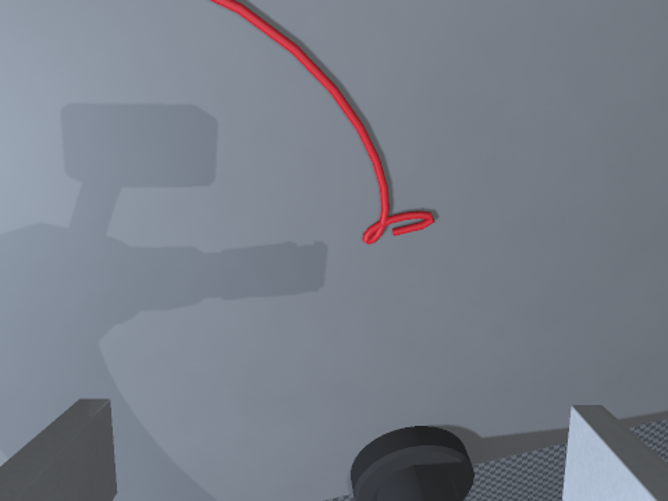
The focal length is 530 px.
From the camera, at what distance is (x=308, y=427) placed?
370 millimetres

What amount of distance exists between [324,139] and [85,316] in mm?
168

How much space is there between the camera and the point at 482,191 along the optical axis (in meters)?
0.292

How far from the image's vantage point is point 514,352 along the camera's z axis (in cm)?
35.7

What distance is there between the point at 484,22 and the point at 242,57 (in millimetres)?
113

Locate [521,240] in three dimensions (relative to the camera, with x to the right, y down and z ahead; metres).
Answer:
(0.109, -0.006, 0.312)

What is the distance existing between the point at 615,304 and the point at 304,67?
251 millimetres

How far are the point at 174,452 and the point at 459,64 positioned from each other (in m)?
0.304

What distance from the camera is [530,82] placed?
26.4 centimetres

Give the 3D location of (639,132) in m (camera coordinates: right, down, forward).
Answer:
(0.164, -0.063, 0.286)

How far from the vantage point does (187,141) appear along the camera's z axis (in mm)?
259

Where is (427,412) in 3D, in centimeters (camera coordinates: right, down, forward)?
(6.6, 11.4, 37.7)

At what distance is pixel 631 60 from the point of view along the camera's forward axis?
265 millimetres

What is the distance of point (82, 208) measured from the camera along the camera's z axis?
0.885 ft

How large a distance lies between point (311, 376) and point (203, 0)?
0.739 ft

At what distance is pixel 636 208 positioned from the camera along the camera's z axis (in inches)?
12.20

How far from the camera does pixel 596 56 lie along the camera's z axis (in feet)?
0.858
